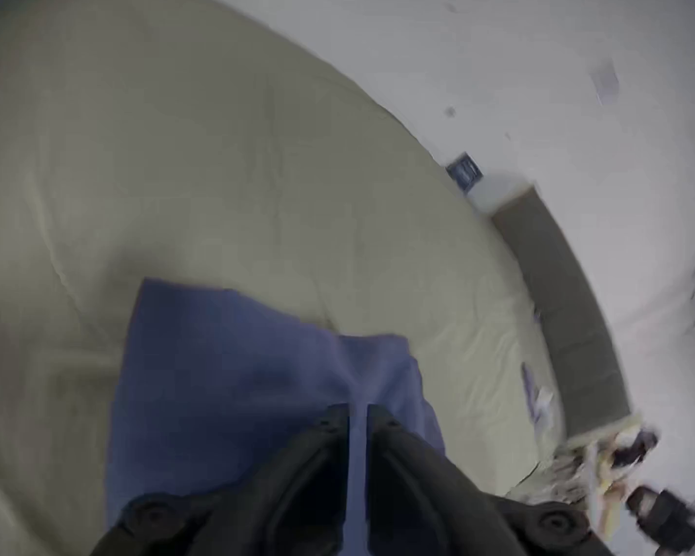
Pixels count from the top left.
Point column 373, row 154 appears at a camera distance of 53.9 centimeters.
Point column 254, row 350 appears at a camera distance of 16.4 centimeters.
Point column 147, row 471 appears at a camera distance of 8.7 centimeters.
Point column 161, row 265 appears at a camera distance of 15.3 centimeters.
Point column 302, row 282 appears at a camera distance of 23.3 centimeters.
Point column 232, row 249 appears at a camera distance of 19.8 centimeters.
